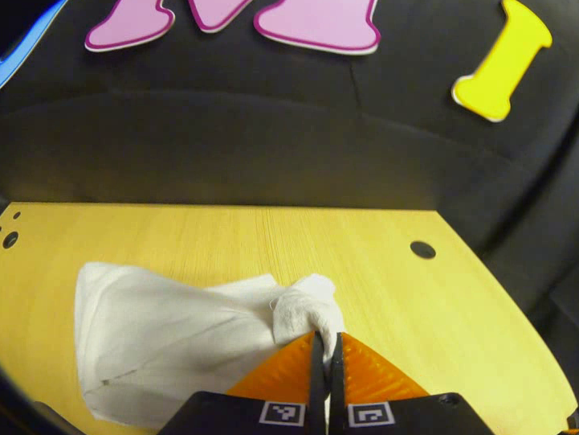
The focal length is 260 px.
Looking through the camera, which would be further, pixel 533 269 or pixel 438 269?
pixel 533 269

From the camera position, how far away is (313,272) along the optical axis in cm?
35.7

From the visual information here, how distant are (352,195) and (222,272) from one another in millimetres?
268

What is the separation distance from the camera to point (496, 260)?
22.83 inches

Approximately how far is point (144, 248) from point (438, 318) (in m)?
0.456

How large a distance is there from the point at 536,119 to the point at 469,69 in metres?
0.235

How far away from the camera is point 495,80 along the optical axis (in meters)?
0.241

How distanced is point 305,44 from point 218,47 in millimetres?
96

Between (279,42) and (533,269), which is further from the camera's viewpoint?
(533,269)

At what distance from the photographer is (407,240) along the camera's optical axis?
44.2 cm

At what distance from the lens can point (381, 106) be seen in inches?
11.66

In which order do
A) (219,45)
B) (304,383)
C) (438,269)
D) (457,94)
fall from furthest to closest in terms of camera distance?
1. (438,269)
2. (457,94)
3. (219,45)
4. (304,383)

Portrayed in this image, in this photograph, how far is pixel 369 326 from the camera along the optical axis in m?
0.287

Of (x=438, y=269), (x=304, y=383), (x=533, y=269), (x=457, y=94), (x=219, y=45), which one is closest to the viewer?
(x=304, y=383)

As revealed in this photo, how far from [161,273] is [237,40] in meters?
0.339

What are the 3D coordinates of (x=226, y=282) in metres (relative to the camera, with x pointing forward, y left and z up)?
(0.324, 0.085, -0.096)

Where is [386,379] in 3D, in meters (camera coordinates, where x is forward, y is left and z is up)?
(0.080, -0.036, -0.075)

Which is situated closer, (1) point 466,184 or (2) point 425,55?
(2) point 425,55

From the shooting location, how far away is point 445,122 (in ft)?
1.039

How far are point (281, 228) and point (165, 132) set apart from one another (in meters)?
0.253

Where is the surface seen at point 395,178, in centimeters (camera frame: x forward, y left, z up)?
(41.8, -18.4, 7.8)

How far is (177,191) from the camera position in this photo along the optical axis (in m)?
0.400

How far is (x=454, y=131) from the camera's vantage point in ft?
1.086
